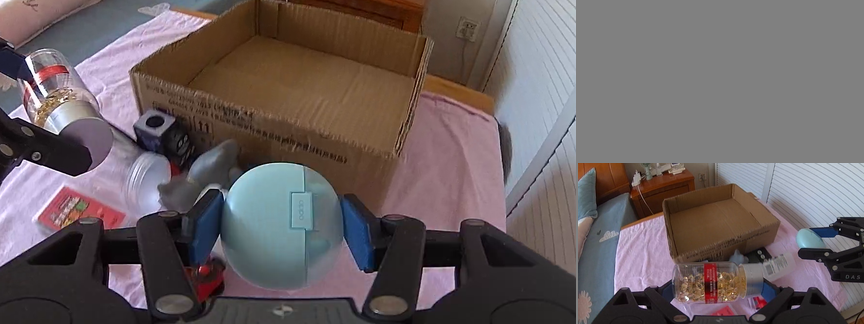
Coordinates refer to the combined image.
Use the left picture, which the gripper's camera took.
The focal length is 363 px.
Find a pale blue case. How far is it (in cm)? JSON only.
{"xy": [283, 222], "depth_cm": 11.8}
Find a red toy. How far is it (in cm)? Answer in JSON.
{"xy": [208, 276], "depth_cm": 22.0}
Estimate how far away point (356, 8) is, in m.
0.965
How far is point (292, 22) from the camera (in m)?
0.490
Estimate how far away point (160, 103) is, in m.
0.320
